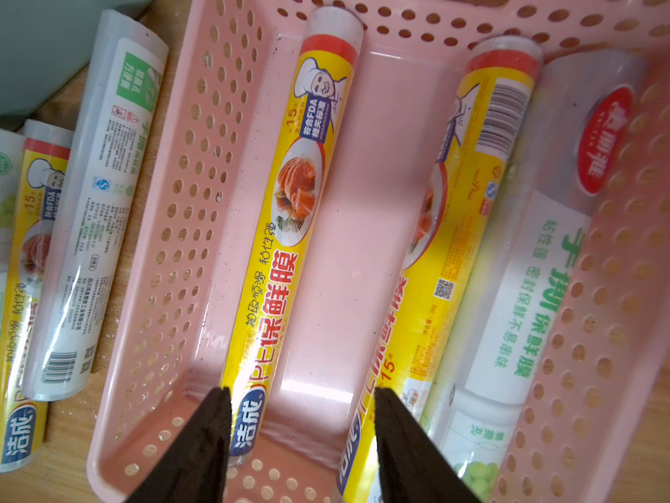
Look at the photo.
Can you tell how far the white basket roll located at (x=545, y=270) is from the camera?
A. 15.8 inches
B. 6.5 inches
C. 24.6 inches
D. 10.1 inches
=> B
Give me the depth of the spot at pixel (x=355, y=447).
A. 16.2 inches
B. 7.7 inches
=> B
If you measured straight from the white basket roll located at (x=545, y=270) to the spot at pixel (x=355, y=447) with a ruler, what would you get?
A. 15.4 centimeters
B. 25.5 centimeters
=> A
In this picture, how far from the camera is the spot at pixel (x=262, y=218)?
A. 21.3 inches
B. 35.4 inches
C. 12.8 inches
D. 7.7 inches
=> D
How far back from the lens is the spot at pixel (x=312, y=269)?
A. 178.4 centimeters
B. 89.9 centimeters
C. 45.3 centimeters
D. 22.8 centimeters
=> D
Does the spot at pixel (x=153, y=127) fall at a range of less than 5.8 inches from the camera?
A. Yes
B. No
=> B
